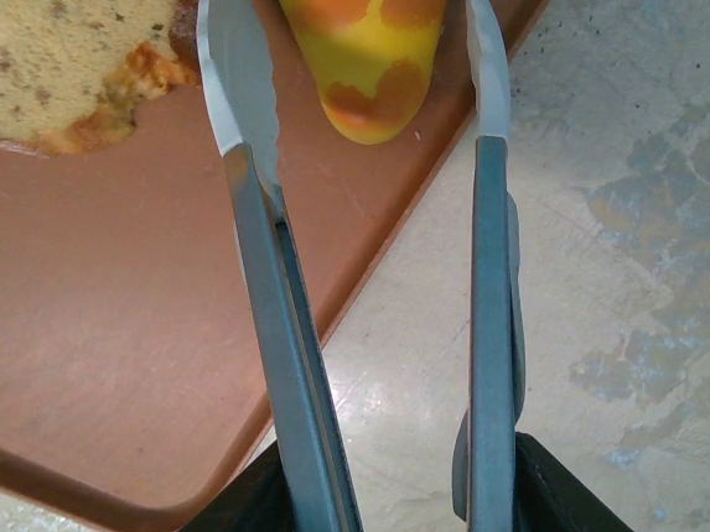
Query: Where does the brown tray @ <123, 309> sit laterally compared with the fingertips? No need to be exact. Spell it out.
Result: twelve centimetres to the left
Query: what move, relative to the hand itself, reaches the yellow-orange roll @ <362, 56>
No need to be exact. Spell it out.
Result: one centimetre to the left, then seven centimetres up, then ten centimetres forward
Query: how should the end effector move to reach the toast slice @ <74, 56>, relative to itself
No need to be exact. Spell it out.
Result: eleven centimetres to the left, then seven centimetres up, then ten centimetres forward
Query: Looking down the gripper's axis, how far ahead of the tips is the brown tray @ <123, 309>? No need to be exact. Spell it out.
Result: ten centimetres
